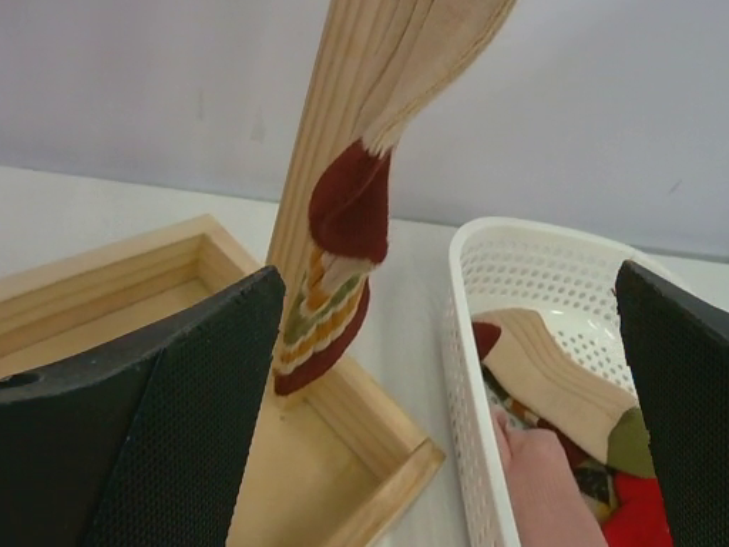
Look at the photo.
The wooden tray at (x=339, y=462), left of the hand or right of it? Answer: Left
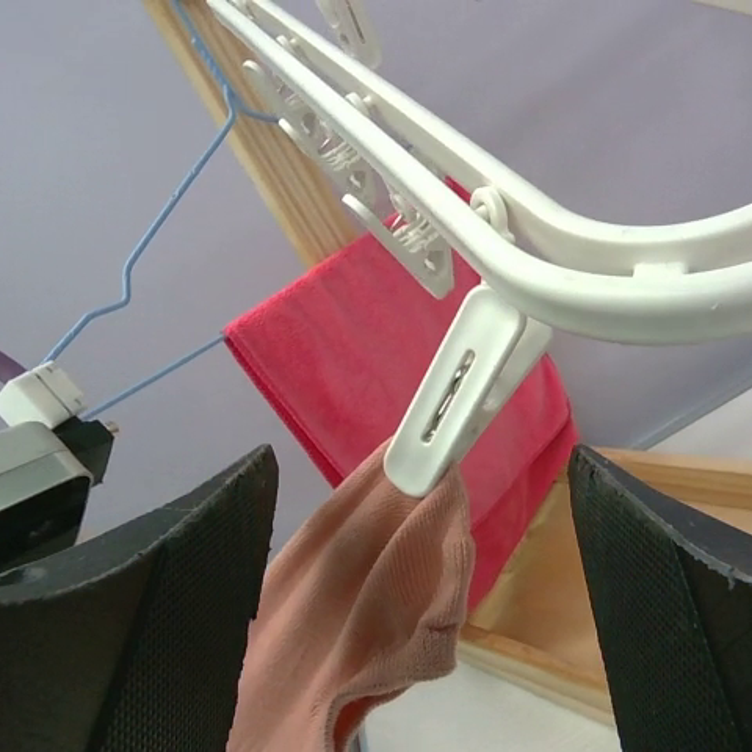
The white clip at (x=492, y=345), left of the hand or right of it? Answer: Right
